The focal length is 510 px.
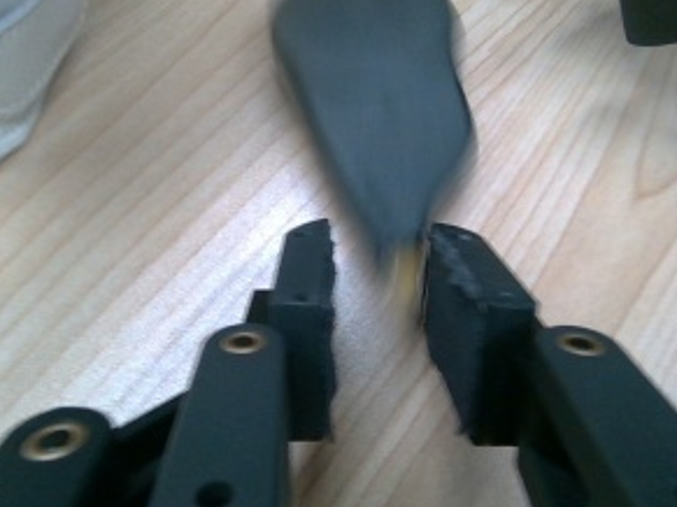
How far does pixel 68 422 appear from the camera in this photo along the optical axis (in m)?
0.060

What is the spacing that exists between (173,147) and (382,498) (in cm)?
9.6

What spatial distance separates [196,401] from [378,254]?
0.197ft

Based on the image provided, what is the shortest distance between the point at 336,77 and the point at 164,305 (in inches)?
2.81

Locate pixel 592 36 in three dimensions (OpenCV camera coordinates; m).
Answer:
(0.077, -0.066, 0.154)

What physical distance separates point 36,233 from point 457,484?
10.8 centimetres

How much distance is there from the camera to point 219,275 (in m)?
0.114

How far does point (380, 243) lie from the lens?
0.110 m

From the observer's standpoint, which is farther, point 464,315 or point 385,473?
point 385,473

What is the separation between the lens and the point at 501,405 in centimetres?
7.4

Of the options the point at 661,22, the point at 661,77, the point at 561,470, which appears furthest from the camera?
the point at 661,77

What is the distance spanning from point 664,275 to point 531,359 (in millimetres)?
71

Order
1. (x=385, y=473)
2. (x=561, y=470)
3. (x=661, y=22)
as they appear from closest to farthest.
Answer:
(x=561, y=470) < (x=385, y=473) < (x=661, y=22)

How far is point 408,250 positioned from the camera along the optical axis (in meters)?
0.114

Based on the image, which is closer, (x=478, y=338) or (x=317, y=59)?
(x=478, y=338)

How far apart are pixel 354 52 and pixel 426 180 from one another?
1.65 inches

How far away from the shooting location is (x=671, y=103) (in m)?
0.143

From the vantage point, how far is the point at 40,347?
0.105 m

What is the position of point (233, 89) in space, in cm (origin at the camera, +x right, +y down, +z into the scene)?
(-2.9, -4.5, 13.9)

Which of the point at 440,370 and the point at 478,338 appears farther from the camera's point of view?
the point at 440,370

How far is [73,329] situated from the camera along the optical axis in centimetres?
10.7

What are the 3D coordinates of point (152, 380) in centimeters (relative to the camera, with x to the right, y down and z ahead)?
(-3.8, 2.6, 10.3)

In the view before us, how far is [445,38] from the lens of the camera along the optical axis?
0.458 ft
